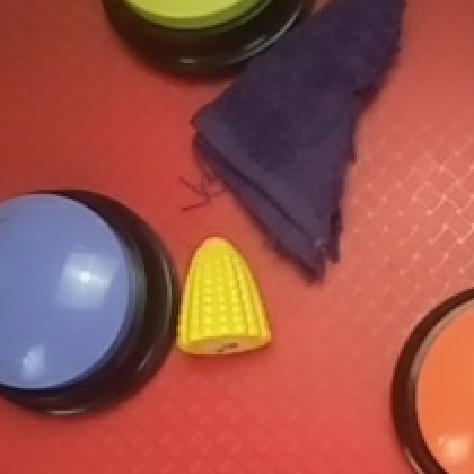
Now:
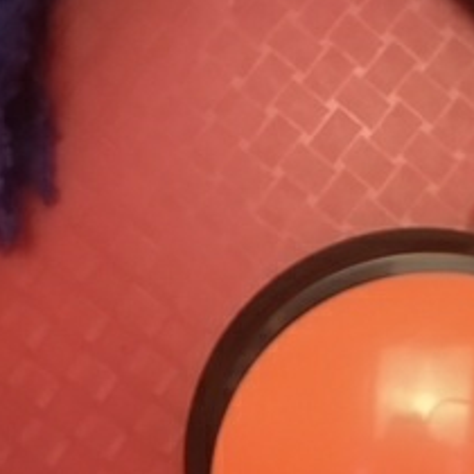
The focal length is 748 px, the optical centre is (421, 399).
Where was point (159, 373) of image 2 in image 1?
[379, 348]
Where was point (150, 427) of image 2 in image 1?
[371, 375]
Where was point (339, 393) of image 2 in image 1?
out of view
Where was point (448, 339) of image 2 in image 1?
out of view
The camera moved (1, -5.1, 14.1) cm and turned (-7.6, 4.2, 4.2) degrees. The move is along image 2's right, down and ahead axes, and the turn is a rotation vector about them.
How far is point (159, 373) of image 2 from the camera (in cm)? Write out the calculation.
Same point in image 1: (379, 348)
Lens distortion: small
Without the rotation = (379, 348) rotated by (7.6, -4.2, -4.2) degrees = (315, 251)
Shift in x = 315 - 159 = 156 px
Pixels from centre = 315 - 421 = -106 px
Depth = (focal length × move right - pixels from centre × move ahead) / shift = (748 × 1 - (-106) × 14.1) / 156 = (748 - (-1494.6)) / 156 = 2242.6 / 156 = 14.4 cm
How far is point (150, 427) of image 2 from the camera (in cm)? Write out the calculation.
Same point in image 1: (371, 375)
Lens distortion: small
Without the rotation = (371, 375) rotated by (7.6, -4.2, -4.2) degrees = (309, 280)
Shift in x = 309 - 150 = 159 px
Pixels from centre = 309 - 421 = -112 px
Depth = (focal length × move right - pixels from centre × move ahead) / shift = (748 × 1 - (-112) × 14.1) / 159 = (748 - (-1579.2)) / 159 = 2327.2 / 159 = 14.6 cm
